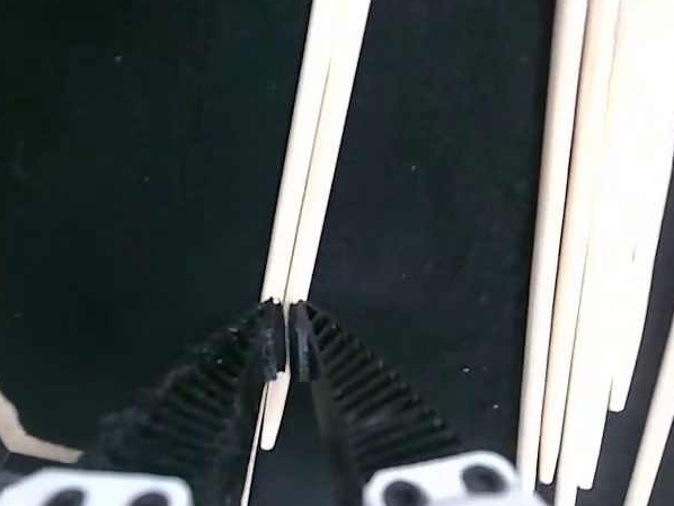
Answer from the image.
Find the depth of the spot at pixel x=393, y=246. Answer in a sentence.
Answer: The camera is 12.8 centimeters from the spot at pixel x=393, y=246.
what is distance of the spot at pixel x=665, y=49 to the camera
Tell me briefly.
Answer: Roughly 11.1 centimeters.
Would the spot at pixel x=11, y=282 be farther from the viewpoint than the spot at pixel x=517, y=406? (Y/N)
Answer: N
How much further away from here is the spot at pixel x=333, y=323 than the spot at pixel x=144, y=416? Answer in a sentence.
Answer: The gap is 2.7 centimeters.
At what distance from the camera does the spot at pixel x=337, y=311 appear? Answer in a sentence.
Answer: It's about 13.5 centimeters away.
